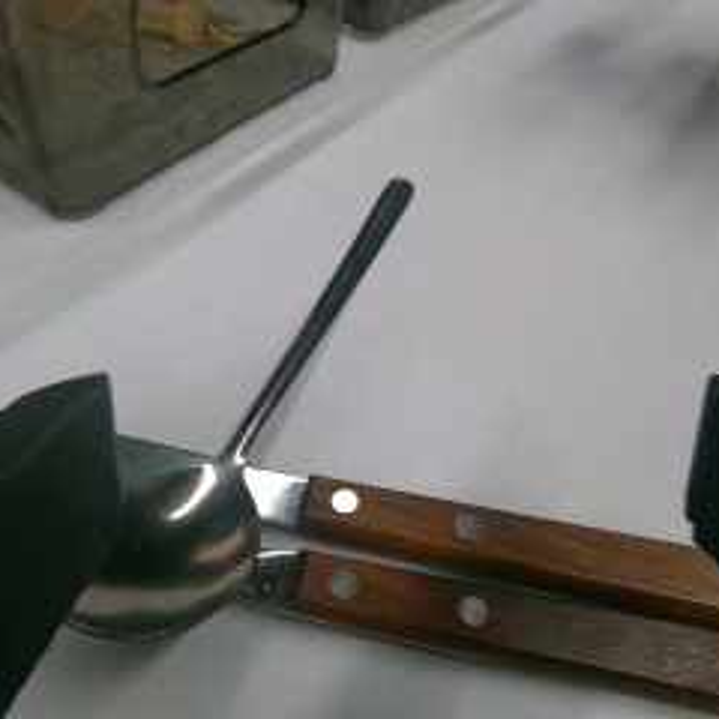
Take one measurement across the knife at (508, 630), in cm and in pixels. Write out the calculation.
Real size ≈ 1.3 cm
Edge pixels: (502, 663), (516, 596)
Size in the image = √((516 - 502)² + (663 - 596)²) = 68 px
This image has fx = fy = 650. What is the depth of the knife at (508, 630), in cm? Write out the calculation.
Depth = focal length · real size / size in the image = 650 · 1.3 / 68 = 12.4 cm
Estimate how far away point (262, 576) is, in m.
0.134
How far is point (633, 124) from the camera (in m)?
0.294
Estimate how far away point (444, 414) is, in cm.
17.5
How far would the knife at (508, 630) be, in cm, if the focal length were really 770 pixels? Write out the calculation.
Depth = focal length · real size / size in the image = 770 · 1.3 / 68 = 14.7 cm
